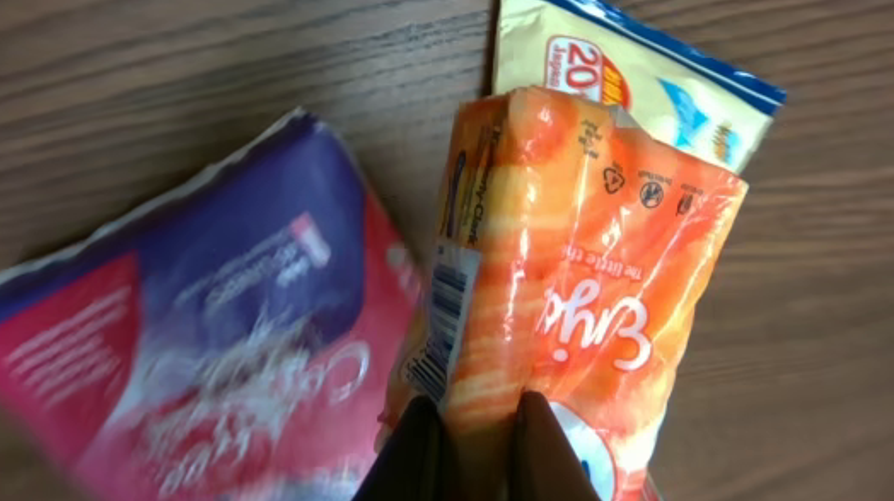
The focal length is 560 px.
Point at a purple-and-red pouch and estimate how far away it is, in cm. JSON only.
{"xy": [183, 346], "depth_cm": 16.9}
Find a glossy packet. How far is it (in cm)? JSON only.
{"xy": [579, 48], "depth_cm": 22.8}
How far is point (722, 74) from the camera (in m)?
0.25
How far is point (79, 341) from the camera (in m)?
0.16
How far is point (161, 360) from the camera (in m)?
0.17
